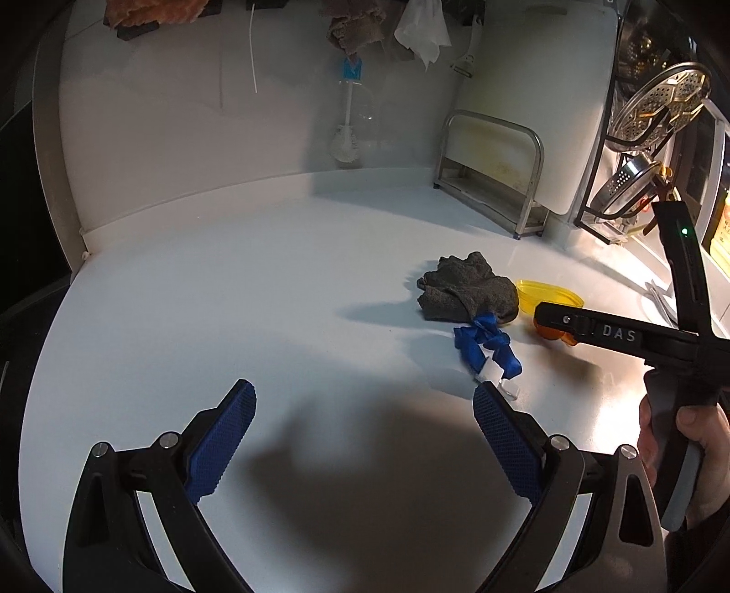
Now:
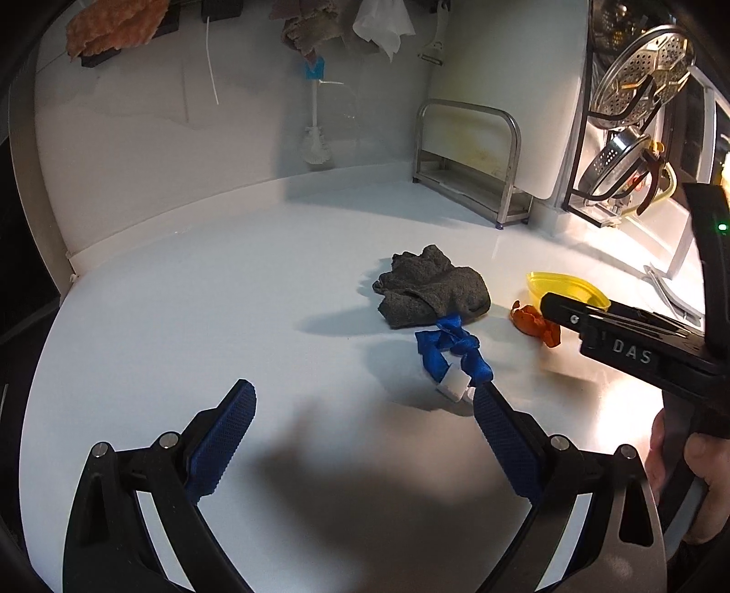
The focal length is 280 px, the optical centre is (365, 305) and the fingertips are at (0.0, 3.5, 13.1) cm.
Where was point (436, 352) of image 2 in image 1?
[475, 345]
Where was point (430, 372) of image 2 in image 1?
[469, 363]
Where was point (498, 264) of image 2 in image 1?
[514, 271]
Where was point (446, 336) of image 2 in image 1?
[482, 333]
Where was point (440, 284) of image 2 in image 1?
[478, 288]
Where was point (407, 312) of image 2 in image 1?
[442, 307]
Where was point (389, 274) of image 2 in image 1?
[434, 273]
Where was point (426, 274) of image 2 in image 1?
[467, 277]
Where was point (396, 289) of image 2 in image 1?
[437, 287]
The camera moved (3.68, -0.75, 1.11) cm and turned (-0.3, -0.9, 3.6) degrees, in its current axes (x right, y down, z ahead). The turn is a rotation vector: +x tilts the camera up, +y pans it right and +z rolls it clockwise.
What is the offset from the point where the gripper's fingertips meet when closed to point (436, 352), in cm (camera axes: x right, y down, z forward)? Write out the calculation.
Same point in image 1: (475, 345)
Lens distortion: too large to triangulate
Estimated depth ≈ 17.5 cm
Right of the camera ≈ 4.6 cm
Down from the camera ≈ 3.0 cm
From the fingertips = (right, down, depth) − fingertips = (4.6, 3.0, 17.5) − (0.0, 3.5, 13.1) = (4.6, -0.5, 4.4) cm
Would closing now pinch that exact spot? no
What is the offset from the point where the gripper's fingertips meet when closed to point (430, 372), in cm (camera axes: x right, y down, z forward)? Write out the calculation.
Same point in image 1: (469, 363)
Lens distortion: too large to triangulate
Estimated depth ≈ 17.4 cm
Right of the camera ≈ 4.2 cm
Down from the camera ≈ 4.3 cm
From the fingertips = (right, down, depth) − fingertips = (4.2, 4.3, 17.4) − (0.0, 3.5, 13.1) = (4.2, 0.8, 4.3) cm
Would closing now pinch that exact spot? no
